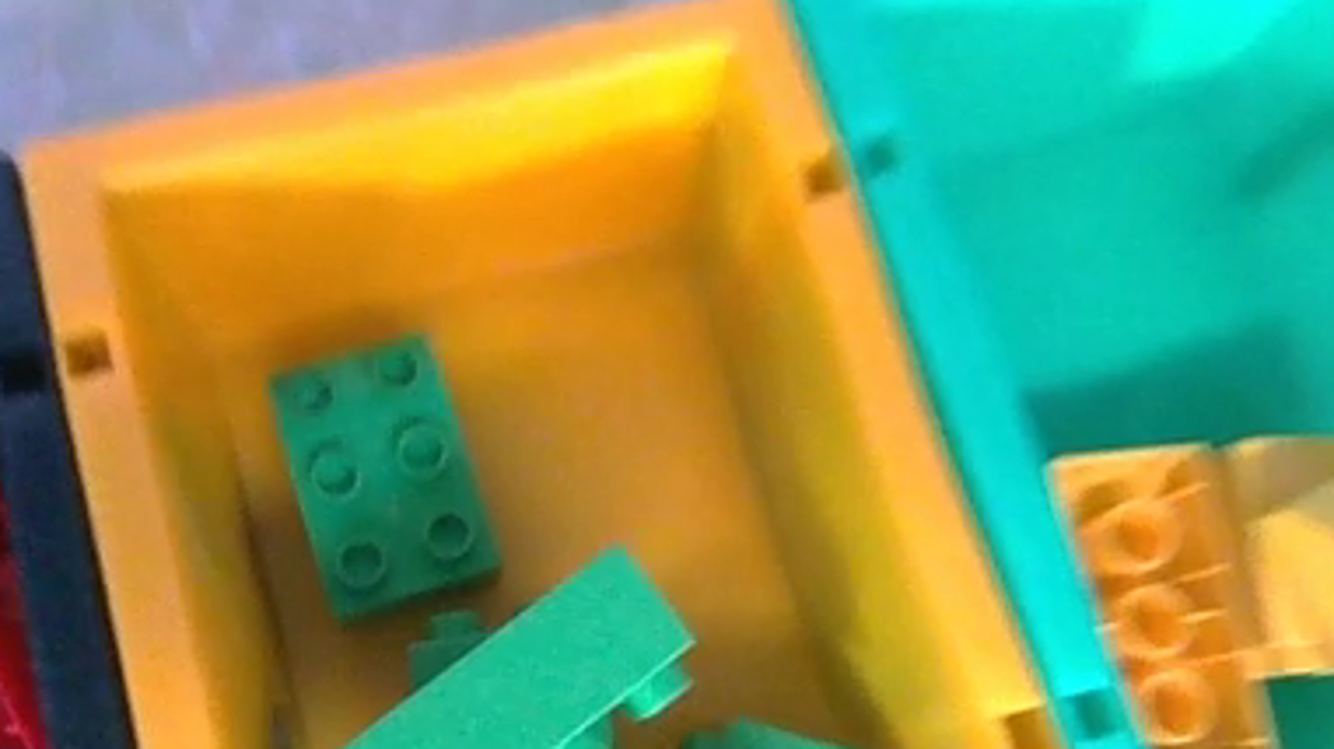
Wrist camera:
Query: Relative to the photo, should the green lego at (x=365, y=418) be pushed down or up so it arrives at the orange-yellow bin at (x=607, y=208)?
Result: Up
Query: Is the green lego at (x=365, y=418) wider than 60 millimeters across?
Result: No
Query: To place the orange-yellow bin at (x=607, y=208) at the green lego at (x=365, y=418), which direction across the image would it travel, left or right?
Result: Left
